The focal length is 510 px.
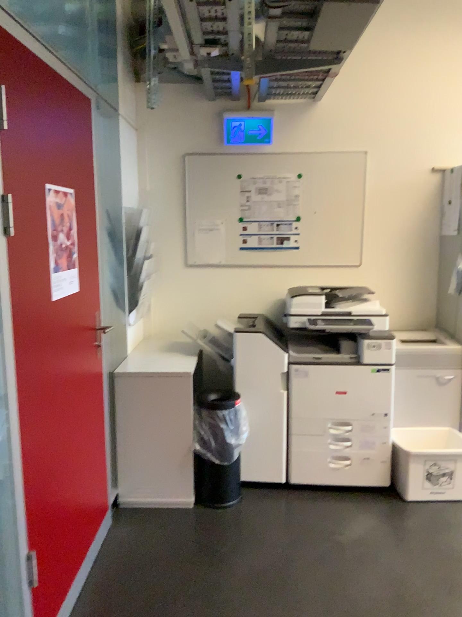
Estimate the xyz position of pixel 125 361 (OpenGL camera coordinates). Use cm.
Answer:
(-59, -33, -286)

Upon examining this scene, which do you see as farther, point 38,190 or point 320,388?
point 320,388

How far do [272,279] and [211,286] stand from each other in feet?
1.37

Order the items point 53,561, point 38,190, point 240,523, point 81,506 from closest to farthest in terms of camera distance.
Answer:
point 38,190 < point 53,561 < point 81,506 < point 240,523

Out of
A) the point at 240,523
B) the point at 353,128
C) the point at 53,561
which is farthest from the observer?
the point at 353,128

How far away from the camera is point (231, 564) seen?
7.73ft

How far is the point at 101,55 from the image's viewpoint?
113 inches

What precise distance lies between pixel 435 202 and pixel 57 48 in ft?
8.24

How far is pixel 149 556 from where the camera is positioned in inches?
94.8

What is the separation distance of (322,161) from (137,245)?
135cm

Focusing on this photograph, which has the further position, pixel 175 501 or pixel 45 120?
pixel 175 501

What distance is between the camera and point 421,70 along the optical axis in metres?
3.30

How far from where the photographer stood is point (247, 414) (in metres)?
2.96

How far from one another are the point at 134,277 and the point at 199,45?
4.37ft

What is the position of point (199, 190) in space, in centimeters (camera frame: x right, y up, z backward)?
(-20, 75, -344)

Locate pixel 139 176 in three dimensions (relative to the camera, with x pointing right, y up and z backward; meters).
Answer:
(-0.56, 0.78, -3.17)

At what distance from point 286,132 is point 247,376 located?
1627mm

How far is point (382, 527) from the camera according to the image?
8.62ft

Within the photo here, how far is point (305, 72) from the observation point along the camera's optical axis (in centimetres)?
250

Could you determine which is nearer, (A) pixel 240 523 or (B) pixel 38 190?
(B) pixel 38 190

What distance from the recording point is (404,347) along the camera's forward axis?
3.04 meters

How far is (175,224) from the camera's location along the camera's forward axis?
11.4 ft

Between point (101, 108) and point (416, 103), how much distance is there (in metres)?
2.02
